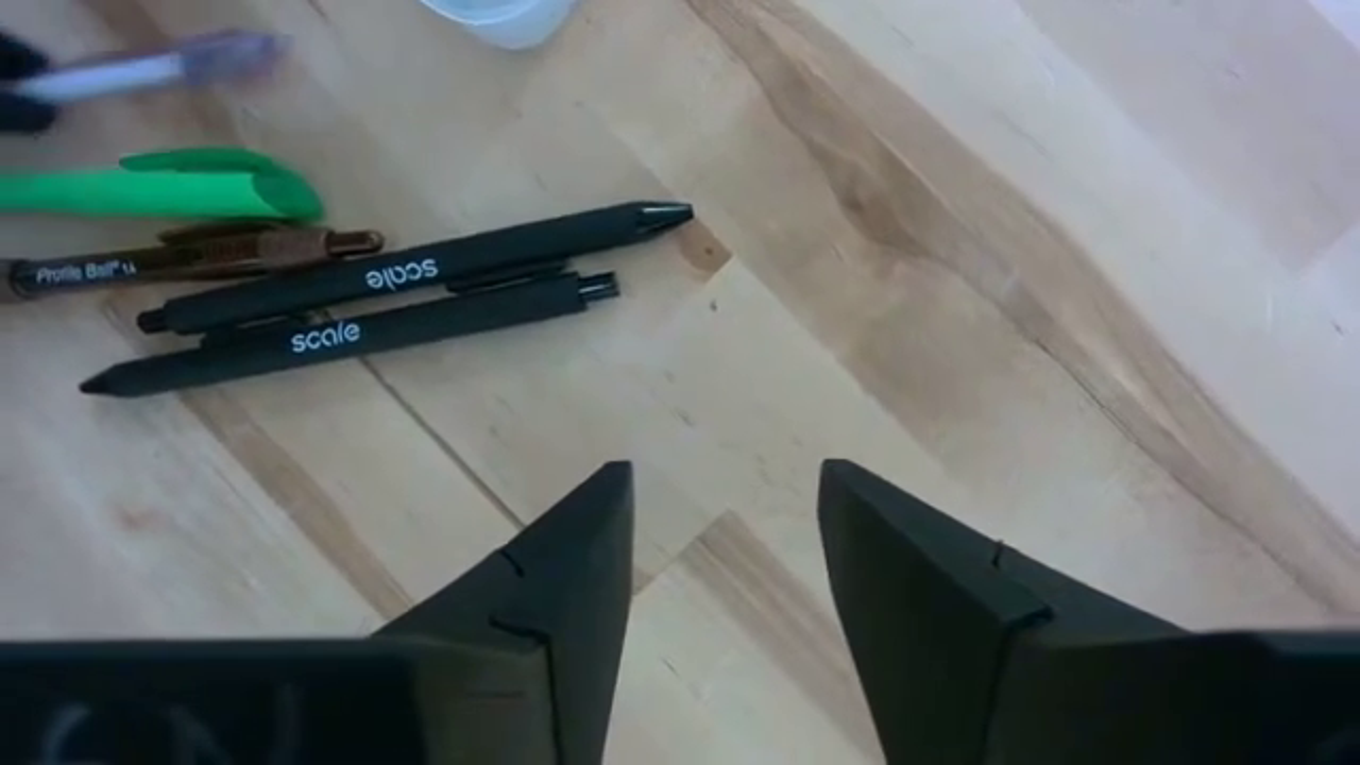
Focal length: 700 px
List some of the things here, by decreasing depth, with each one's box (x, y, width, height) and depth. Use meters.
- brown pen: [0, 223, 385, 79]; 0.176 m
- black pen: [81, 272, 537, 125]; 0.174 m
- green pen: [0, 147, 323, 74]; 0.172 m
- black pen: [138, 202, 555, 132]; 0.169 m

